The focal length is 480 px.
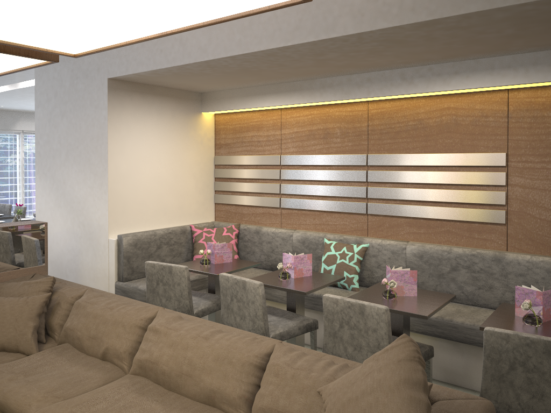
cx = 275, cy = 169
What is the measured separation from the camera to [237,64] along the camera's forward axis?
3.46m

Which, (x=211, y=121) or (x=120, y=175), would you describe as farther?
(x=211, y=121)

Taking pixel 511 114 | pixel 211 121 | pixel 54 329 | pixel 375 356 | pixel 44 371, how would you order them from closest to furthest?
1. pixel 375 356
2. pixel 44 371
3. pixel 54 329
4. pixel 511 114
5. pixel 211 121

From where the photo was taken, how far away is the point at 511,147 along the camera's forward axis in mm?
3329

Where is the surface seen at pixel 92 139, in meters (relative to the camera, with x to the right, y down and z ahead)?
(-1.60, -0.26, 4.18)

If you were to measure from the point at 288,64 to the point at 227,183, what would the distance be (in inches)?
71.7

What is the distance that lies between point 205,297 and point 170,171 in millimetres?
1488

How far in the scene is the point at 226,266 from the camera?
369 cm

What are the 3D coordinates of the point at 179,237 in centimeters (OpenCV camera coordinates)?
(-90, 64, 446)

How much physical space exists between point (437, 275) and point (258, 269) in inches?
66.1

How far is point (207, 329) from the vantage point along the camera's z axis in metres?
2.31

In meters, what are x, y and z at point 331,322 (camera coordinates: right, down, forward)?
(0.30, 0.81, 2.53)

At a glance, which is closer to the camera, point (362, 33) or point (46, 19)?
point (46, 19)

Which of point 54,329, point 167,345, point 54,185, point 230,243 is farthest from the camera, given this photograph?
point 54,185

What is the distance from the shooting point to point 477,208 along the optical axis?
3.47 metres

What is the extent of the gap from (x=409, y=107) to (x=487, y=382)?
223cm

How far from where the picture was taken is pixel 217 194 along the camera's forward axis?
16.5 feet

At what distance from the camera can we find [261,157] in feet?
15.3

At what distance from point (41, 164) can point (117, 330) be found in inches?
110

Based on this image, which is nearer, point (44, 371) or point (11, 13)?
point (11, 13)

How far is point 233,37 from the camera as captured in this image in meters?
3.17

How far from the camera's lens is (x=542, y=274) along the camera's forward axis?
121 inches

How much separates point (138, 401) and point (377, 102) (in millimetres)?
2814
